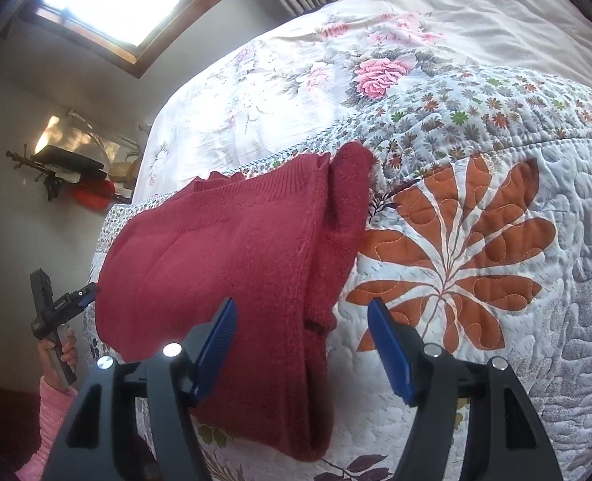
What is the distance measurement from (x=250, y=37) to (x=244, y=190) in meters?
1.668

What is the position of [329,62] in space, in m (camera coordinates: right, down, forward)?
(0.083, -0.464, 0.519)

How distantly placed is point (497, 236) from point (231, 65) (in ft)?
3.514

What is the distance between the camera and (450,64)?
29.8cm

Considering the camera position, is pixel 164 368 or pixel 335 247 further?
pixel 335 247

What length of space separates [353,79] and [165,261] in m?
0.501

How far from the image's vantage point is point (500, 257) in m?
0.129

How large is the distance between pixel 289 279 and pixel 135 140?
301.7cm

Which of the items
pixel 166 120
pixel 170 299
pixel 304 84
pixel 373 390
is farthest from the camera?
pixel 166 120

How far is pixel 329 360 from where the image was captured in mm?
145

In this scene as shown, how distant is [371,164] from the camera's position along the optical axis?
20.7 centimetres

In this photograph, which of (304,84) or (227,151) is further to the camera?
(227,151)

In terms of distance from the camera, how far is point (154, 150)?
40.64 inches

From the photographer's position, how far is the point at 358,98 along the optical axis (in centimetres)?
42.7

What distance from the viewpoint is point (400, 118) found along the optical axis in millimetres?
192

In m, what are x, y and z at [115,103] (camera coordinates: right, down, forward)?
(-1.811, -1.361, 1.689)

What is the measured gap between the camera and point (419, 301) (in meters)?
0.134
